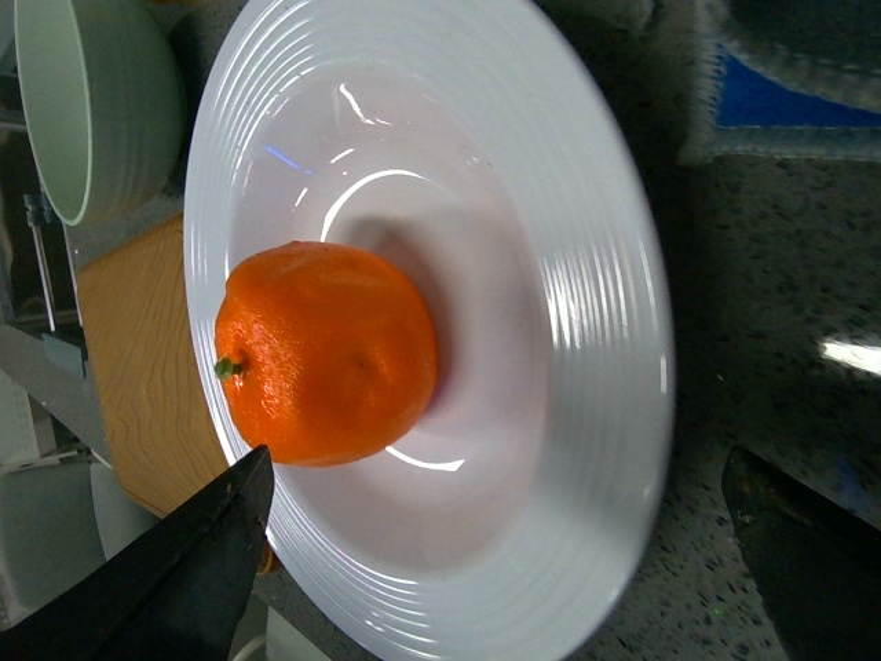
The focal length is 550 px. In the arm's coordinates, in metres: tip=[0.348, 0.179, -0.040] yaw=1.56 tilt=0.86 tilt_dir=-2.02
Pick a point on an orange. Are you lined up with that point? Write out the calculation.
Orange: pixel (325, 343)
Going straight down, the gripper lands at: (569, 425)
Gap right in the picture ~ -0.063 m
Gap up in the picture ~ 0.010 m
Picture right, in the arm's axes = (cos(yaw), sin(yaw)) = (cos(1.56), sin(1.56)) = (0.011, 1.000)
Picture up, in the arm's axes = (-sin(yaw), cos(yaw)) = (-1.000, 0.011)
Move = gap right * picture right + gap up * picture up = -0.063 * (0.011, 1.000) + 0.010 * (-1.000, 0.011) = (-0.011, -0.063) m
New position = tip + move = (0.348, 0.179) + (-0.011, -0.063) = (0.337, 0.116) m
Distance to move = sqrt((-0.011)**2 + (-0.063)**2) = 0.064 m
Lined up (within 0.02 m)? 0.064 >= 0.02, so no
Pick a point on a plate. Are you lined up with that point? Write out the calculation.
Plate: pixel (438, 137)
Going straight down, the gripper lands at: (569, 425)
Gap right in the picture ~ -0.053 m
Gap up in the picture ~ 0.065 m
Picture right, in the arm's axes = (cos(yaw), sin(yaw)) = (cos(1.56), sin(1.56)) = (0.011, 1.000)
Picture up, in the arm's axes = (-sin(yaw), cos(yaw)) = (-1.000, 0.011)
Move = gap right * picture right + gap up * picture up = -0.053 * (0.011, 1.000) + 0.065 * (-1.000, 0.011) = (-0.066, -0.052) m
New position = tip + move = (0.348, 0.179) + (-0.066, -0.052) = (0.282, 0.127) m
Distance to move = sqrt((-0.066)**2 + (-0.052)**2) = 0.084 m
Lined up (within 0.02 m)? 0.084 >= 0.02, so no
